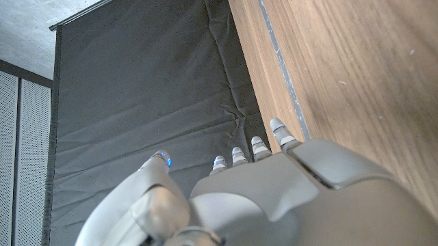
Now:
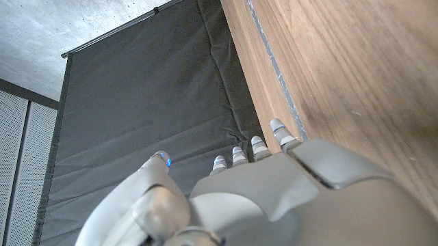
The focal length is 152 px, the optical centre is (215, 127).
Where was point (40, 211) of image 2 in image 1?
[47, 184]
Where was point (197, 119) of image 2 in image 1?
[196, 97]
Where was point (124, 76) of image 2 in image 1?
[119, 52]
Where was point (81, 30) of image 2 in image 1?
[67, 0]
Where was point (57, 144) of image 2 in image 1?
[56, 121]
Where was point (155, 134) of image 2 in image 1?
[154, 111]
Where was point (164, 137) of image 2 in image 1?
[164, 114]
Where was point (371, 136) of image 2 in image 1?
[353, 102]
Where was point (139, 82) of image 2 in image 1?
[136, 58]
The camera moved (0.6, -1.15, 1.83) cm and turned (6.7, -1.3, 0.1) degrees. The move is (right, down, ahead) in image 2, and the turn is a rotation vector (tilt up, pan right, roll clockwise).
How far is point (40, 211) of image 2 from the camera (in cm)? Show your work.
Match in image 1: (47, 184)
Lens distortion: small, but non-square pixels can throw off triangulation
Estimated depth ≈ 56.1 cm
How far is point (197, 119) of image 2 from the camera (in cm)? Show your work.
Match in image 1: (196, 97)
Lens distortion: small
With the camera's turn undone = (196, 97) rotated by (-6.7, 1.3, -0.1) degrees = (200, 115)
Shift in y = 115 − 119 = -4 px, too small to triangulate
Estimated depth ≈ 55.4 cm
